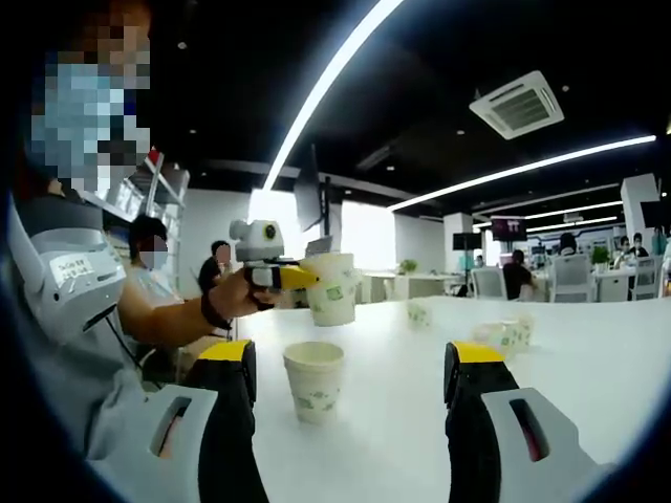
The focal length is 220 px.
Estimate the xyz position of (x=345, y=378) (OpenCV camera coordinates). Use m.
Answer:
(0.000, 0.236, 0.341)

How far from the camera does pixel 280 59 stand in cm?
159.8

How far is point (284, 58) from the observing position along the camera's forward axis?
1.59 metres

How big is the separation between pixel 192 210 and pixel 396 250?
17.996ft

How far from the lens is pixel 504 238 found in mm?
2651

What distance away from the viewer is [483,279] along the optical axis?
205.2 cm

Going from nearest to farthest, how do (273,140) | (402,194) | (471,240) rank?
(273,140), (471,240), (402,194)

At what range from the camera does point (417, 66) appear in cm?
166.6

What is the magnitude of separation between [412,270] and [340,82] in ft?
12.85

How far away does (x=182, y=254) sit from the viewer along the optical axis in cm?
394.2

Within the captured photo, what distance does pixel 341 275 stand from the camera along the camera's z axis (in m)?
0.24

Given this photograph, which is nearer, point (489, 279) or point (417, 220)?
point (489, 279)

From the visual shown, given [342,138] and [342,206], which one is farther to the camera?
[342,206]

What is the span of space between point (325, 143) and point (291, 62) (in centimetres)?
175.4

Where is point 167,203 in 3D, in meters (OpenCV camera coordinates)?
(-2.786, -0.641, 2.603)

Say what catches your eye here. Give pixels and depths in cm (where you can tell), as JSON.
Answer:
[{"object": "standing cup", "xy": [315, 383], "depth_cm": 20.9}, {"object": "held cup", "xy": [332, 289], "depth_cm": 23.9}, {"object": "table", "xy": [586, 367]}]

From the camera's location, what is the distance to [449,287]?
466.7cm

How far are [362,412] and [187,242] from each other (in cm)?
518.8
